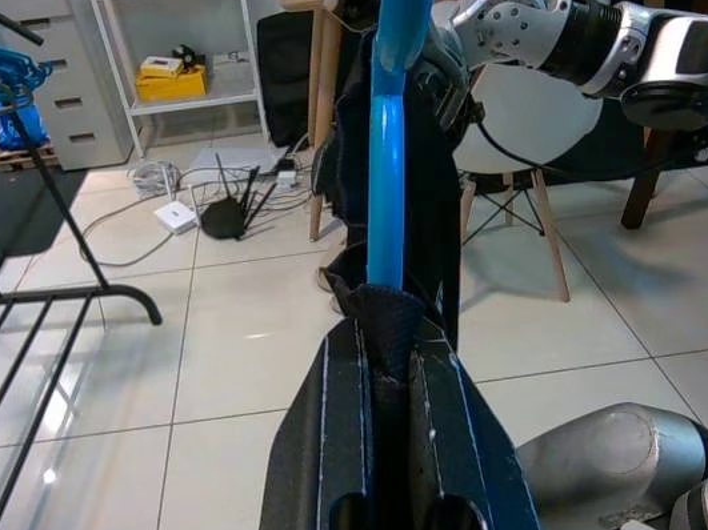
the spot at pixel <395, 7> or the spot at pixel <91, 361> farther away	the spot at pixel <91, 361>
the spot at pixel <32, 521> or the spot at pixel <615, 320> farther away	the spot at pixel <615, 320>
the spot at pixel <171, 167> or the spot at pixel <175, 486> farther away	the spot at pixel <171, 167>
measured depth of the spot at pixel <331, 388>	3 inches
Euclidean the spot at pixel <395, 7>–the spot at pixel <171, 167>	78 inches
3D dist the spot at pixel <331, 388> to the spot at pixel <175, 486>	43 inches
